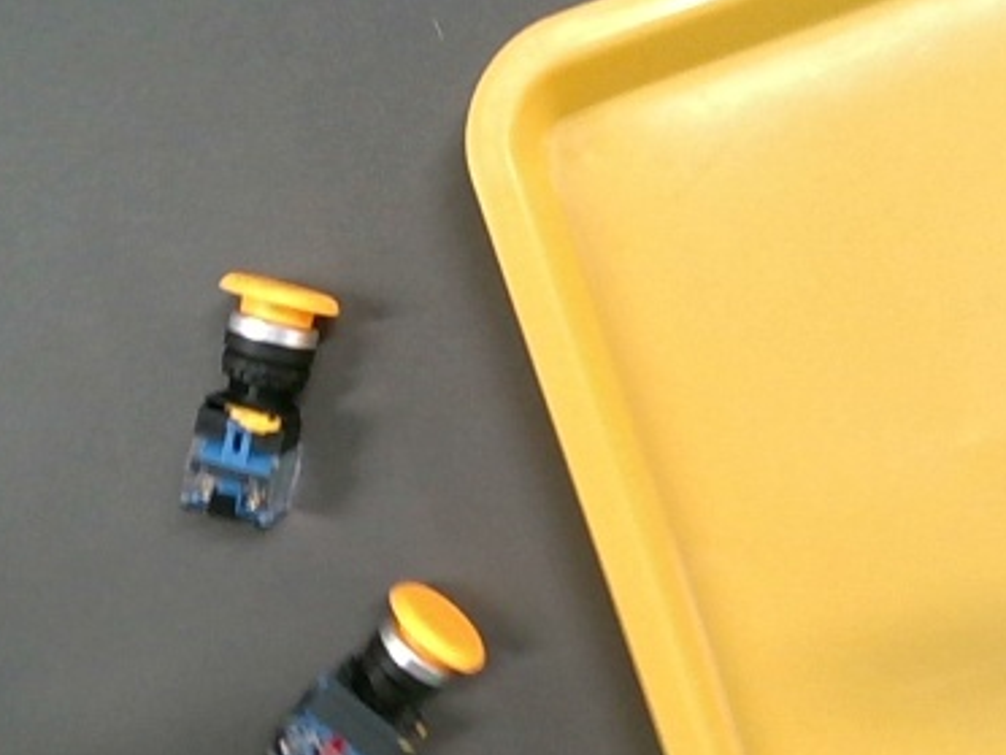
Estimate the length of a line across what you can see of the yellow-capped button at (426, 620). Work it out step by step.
Real size: about 4.0 cm
Opposite edges: (390, 591), (483, 666)
Apparent size = sqrt((483 - 390)^2 + (666 - 591)^2) = 119 px
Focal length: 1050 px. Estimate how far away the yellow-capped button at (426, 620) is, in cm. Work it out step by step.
Depth = focal length * real size / apparent size = 1050 * 4.0 / 119 = 35.3 cm
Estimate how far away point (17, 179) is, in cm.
35.4
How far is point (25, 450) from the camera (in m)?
0.372
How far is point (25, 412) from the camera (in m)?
0.369
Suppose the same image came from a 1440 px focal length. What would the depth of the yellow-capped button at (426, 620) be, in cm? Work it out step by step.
Depth = focal length * real size / apparent size = 1440 * 4.0 / 119 = 48.4 cm
